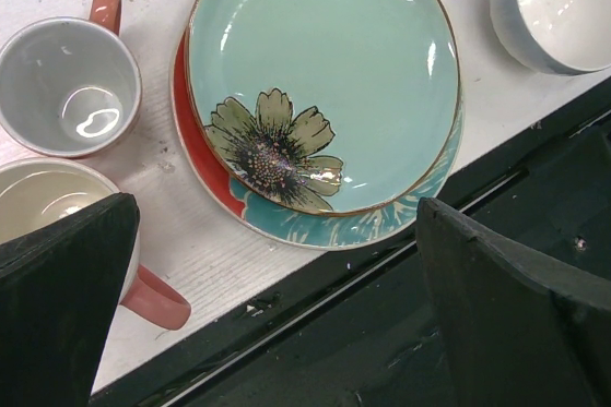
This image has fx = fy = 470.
How far is the plate at x=324, y=63 from where the picture was taken? A rough figure will do. Tell me briefly.

Roughly 34 cm.

Could you tell me how far to the left or right the plate at x=324, y=63 is from the fingers? A rough figure will do. Tell me briefly.

Something like 3 cm to the right.

